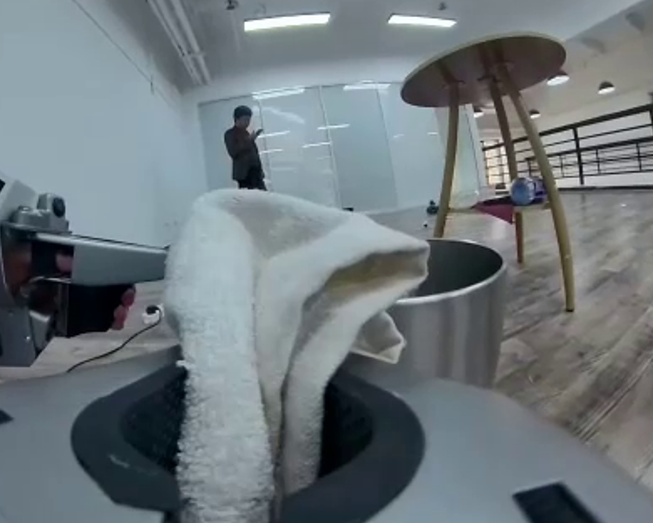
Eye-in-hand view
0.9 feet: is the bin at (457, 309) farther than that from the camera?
no

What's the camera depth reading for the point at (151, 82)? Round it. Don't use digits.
seven feet

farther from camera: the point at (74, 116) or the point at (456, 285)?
the point at (74, 116)

